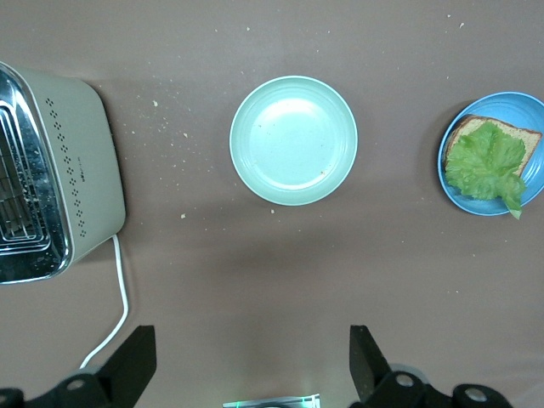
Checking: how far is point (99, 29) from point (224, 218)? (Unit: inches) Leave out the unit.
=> 13.3
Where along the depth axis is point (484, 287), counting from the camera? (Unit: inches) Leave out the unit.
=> 23.8
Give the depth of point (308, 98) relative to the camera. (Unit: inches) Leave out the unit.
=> 19.9
